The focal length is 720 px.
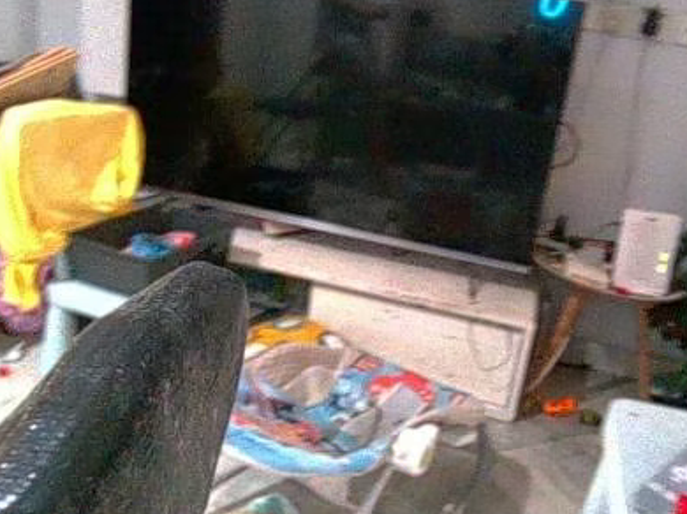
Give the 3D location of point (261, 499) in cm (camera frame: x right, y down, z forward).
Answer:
(-14.3, 43.4, 131.2)

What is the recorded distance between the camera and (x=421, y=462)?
1043 millimetres

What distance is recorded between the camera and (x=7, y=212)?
4.581ft

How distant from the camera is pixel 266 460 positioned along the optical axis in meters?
0.943

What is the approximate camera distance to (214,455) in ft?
0.298

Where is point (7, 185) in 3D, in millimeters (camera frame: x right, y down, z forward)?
(-615, -133, 1384)

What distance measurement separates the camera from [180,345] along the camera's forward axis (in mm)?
79

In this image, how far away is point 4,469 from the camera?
6.1 centimetres

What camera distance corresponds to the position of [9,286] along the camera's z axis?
4.771ft

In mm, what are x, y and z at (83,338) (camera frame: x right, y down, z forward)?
(-27, 9, 78)

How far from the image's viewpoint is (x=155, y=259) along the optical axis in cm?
143.7

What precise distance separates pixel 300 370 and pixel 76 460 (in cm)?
130.4

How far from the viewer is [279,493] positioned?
4.366ft
